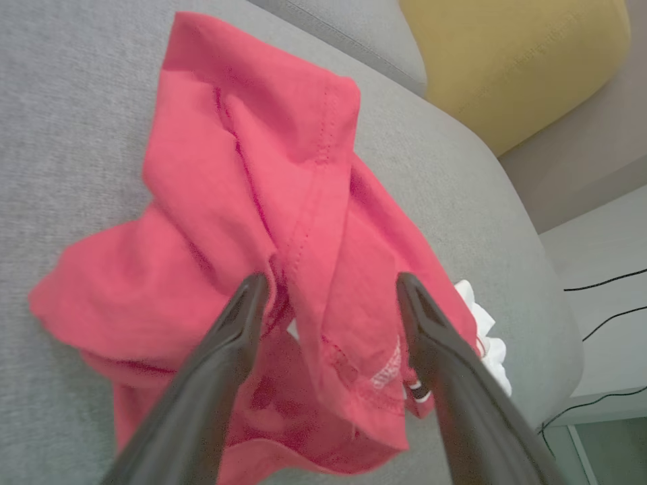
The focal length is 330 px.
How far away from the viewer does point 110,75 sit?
181mm

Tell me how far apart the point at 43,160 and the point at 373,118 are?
0.927 feet

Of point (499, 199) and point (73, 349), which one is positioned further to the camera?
point (499, 199)

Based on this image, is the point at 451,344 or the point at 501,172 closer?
the point at 451,344

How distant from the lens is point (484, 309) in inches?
12.84

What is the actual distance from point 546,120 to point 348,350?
0.943 metres

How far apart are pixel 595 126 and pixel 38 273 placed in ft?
3.397

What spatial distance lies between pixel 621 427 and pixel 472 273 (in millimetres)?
815

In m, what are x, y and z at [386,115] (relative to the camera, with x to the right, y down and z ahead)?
(0.071, -0.142, 0.373)

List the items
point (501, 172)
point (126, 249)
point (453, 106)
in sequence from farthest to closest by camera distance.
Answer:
point (453, 106) > point (501, 172) > point (126, 249)

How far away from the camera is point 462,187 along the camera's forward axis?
418 mm

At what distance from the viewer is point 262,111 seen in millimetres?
154

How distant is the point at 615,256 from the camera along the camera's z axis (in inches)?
35.72

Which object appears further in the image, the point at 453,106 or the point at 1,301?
the point at 453,106

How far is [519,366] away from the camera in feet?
1.109

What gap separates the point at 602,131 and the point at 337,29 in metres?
0.676

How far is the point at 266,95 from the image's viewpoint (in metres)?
0.151

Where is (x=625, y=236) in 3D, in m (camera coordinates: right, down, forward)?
(0.859, -0.019, 0.894)

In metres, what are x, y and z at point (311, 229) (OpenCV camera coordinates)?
(-0.004, -0.005, 0.120)

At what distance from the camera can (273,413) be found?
137 mm

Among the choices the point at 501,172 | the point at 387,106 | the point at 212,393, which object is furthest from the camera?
the point at 501,172

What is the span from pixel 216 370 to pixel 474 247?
0.349 metres

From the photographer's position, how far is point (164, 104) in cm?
14.2
